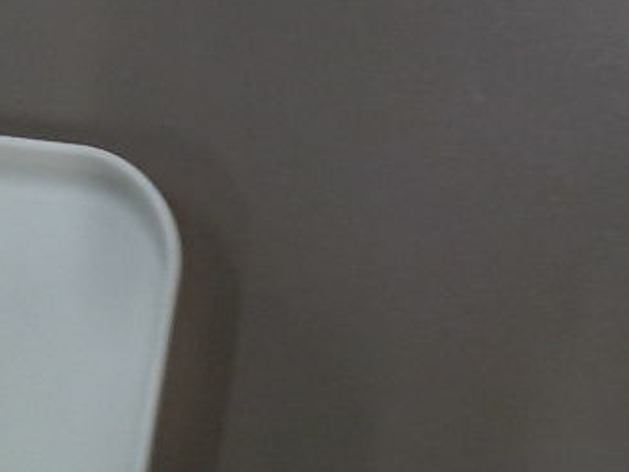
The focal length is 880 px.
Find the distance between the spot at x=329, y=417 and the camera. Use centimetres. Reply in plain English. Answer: 26.2 centimeters.
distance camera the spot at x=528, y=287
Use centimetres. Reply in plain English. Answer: It's 25.4 centimeters away.
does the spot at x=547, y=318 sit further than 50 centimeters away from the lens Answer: nope
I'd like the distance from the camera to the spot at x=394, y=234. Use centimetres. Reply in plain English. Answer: 26.3 centimeters from the camera.
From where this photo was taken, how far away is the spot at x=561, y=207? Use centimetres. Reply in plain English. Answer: 25.4 centimeters.
